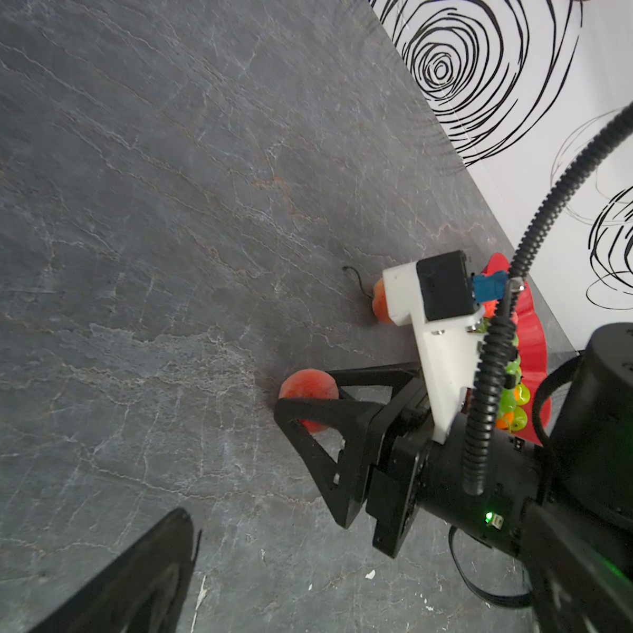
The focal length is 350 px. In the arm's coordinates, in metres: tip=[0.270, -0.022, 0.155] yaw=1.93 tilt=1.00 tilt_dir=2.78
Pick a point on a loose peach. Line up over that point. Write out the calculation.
Loose peach: at (308, 387)
Going straight down, the gripper lands at: (160, 466)
Offset right in the image ≈ 0.077 m
Offset up in the image ≈ 0.041 m
Image right, in the arm's axes = (cos(yaw), sin(yaw)) = (cos(1.93), sin(1.93)) = (-0.352, 0.936)
Image up, in the arm's axes = (-sin(yaw), cos(yaw)) = (-0.936, -0.352)
Move = offset right · image right + offset up · image up = 0.077 · (-0.352, 0.936) + 0.041 · (-0.936, -0.352) = (-0.065, 0.058) m
Target = tip + move = (0.270, -0.022) + (-0.065, 0.058) = (0.205, 0.036) m
Length of the move = √((-0.065)² + 0.058²) = 0.087 m
Already lined up (within 0.02 m)? 0.087 ≥ 0.02, so no
